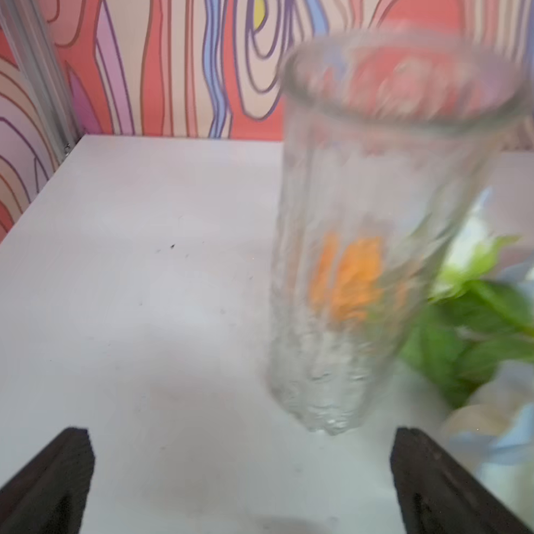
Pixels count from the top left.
Prompt: Along the gripper's forward direction, how far do the fingertips have left to the white-blue rose at x=509, y=435?
Response: Roughly 4.4 cm.

Prompt: sideways offset the white-blue rose at x=509, y=435 vs gripper
Response: It comes to 11.9 cm right.

